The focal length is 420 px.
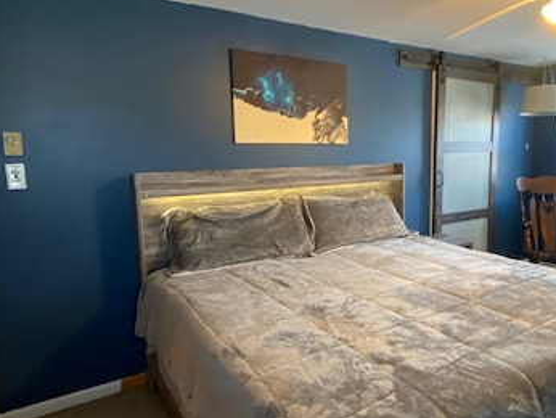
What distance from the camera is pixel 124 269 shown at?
263 centimetres

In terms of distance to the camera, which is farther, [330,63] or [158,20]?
[330,63]

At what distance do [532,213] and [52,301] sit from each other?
352 cm

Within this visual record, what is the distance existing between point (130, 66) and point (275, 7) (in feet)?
2.99

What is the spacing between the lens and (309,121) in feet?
9.97

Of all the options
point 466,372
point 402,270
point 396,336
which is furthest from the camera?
point 402,270

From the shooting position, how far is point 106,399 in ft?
8.50

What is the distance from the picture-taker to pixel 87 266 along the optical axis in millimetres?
2548

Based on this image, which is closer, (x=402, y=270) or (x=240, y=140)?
(x=402, y=270)

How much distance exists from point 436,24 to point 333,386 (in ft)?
8.50

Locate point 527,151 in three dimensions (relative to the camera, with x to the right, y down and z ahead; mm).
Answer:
(2793, -638, 4203)

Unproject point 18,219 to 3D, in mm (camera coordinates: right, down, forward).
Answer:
(-1268, 51, 2394)

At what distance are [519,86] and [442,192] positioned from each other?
158 cm

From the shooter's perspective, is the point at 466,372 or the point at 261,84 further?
the point at 261,84

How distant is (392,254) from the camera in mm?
2482

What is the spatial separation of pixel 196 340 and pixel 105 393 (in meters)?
1.31

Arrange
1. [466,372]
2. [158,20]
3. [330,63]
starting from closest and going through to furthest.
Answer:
[466,372] < [158,20] < [330,63]

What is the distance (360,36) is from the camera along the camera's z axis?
124 inches

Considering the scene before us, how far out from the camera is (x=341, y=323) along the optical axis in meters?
1.56

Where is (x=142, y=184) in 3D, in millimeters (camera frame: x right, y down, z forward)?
(-735, -144, 2561)

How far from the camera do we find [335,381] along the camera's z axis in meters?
1.17

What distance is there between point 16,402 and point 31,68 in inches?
67.5

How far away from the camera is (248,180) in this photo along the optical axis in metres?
2.84
